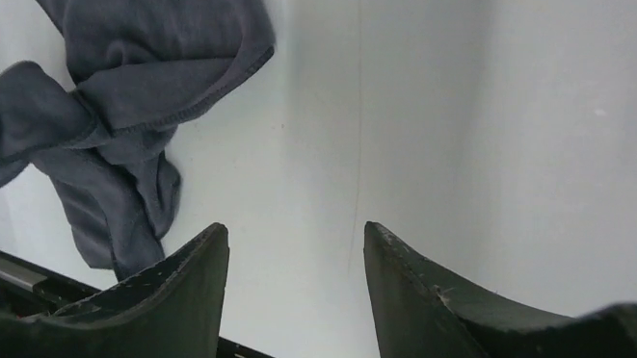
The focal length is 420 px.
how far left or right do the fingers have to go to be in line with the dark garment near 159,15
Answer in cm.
left 9.4

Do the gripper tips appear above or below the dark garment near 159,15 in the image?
below

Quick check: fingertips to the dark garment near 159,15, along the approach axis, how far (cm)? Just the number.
18.5

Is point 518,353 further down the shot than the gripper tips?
yes

